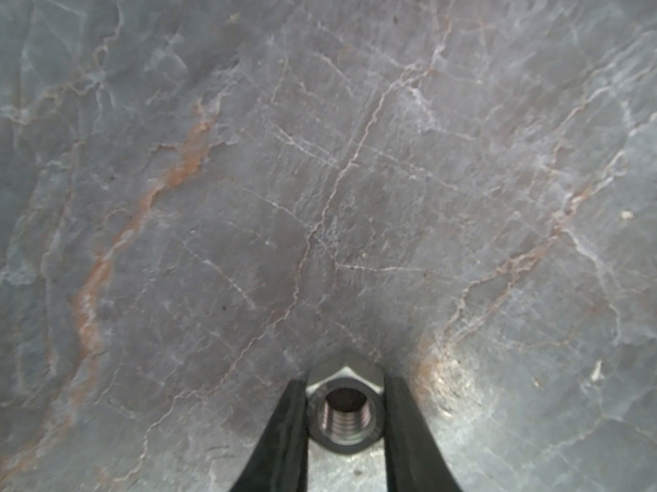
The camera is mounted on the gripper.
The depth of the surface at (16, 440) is 108 mm.
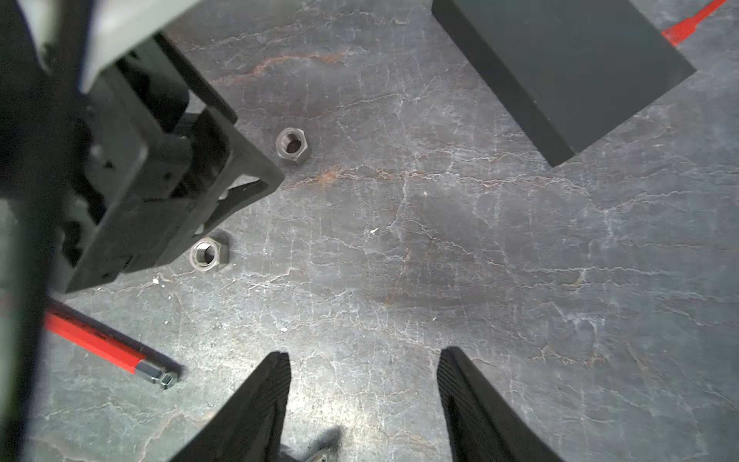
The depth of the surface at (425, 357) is 183 mm.
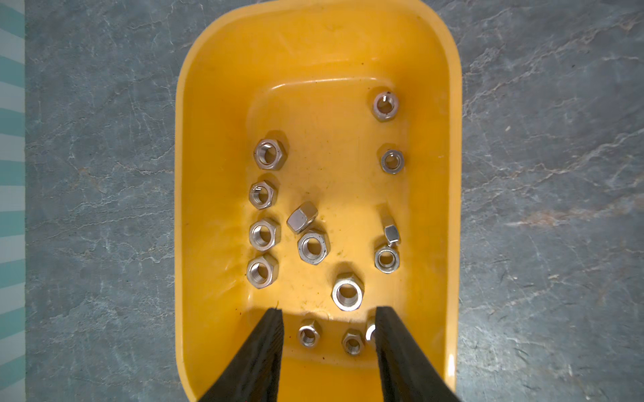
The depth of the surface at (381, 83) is 176 mm.
